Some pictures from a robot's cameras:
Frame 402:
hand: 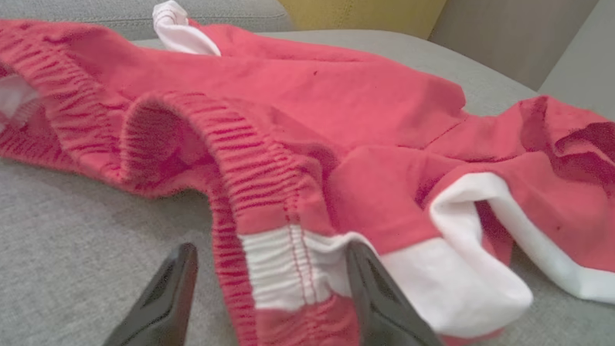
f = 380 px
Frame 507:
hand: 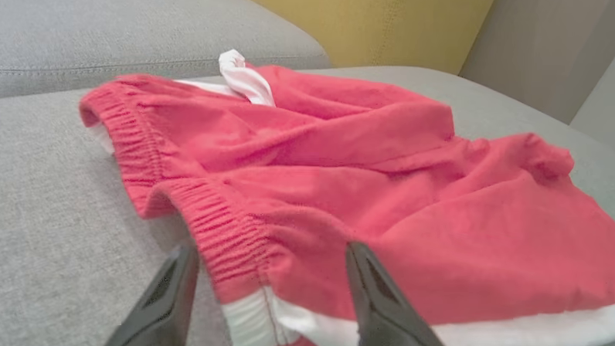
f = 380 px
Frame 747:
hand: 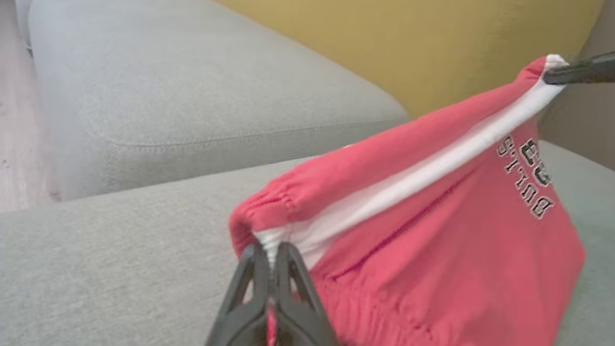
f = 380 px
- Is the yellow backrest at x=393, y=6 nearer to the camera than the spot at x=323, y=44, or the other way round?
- the yellow backrest at x=393, y=6
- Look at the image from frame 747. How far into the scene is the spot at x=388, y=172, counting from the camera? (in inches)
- around 6.0 inches
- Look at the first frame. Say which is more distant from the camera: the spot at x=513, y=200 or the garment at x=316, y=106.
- the garment at x=316, y=106
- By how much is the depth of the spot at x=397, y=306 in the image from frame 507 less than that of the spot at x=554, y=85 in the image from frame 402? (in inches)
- 34.0 inches
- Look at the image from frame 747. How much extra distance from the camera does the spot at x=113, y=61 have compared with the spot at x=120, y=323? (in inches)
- around 16.0 inches
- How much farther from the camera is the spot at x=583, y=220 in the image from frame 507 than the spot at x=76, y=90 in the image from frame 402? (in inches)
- 5.7 inches
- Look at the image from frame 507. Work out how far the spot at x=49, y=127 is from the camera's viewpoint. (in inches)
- around 8.8 inches
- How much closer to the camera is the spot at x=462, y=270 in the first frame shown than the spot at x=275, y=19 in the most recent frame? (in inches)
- 39.1 inches
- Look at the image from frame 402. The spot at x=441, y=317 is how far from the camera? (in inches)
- around 4.1 inches
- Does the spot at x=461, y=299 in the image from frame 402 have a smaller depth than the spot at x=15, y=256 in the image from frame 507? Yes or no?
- yes
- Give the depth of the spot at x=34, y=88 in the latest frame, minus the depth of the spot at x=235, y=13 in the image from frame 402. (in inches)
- 28.2 inches
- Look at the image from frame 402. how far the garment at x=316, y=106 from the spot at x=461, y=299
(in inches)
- around 4.4 inches
